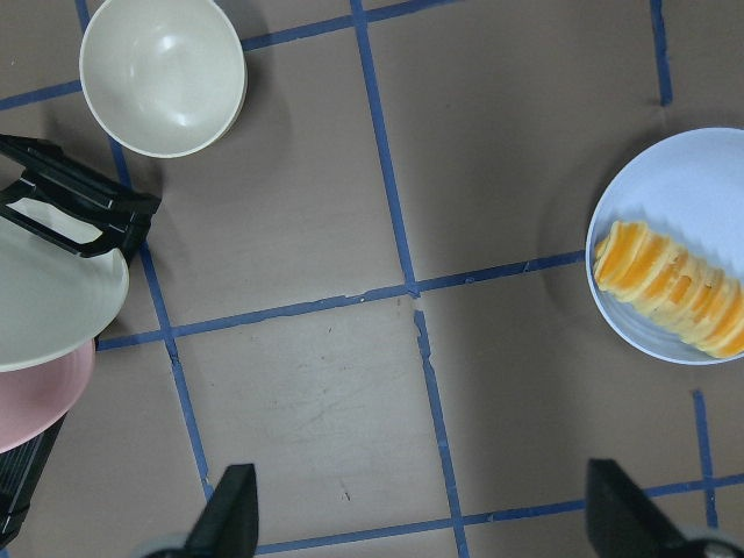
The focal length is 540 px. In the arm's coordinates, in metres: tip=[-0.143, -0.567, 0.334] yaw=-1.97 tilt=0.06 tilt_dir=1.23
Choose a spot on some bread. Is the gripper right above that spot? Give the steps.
Bread: pixel (686, 295)
Where the gripper would land: (412, 299)
Error right in the image ≈ 0.221 m
Error up in the image ≈ 0.009 m
Image right, in the arm's axes = (cos(yaw), sin(yaw)) = (cos(-1.97), sin(-1.97)) = (-0.389, -0.921)
Image up, in the arm's axes = (-sin(yaw), cos(yaw)) = (0.921, -0.389)
Move = error right × image right + error up × image up = 0.221 × (-0.389, -0.921) + 0.009 × (0.921, -0.389) = (-0.078, -0.207) m
New position = tip + move = (-0.143, -0.567) + (-0.078, -0.207) = (-0.221, -0.774) m
Length of the move = √((-0.078)² + (-0.207)²) = 0.221 m
Lined up (within 0.02 m)? 0.221 ≥ 0.02, so no
